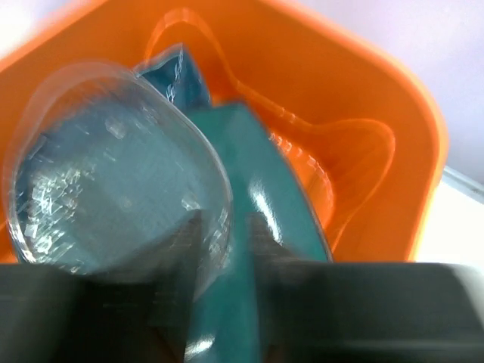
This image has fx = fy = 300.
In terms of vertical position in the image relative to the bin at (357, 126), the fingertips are further down.
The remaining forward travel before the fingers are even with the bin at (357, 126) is 13.4 cm.
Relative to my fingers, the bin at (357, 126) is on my right.
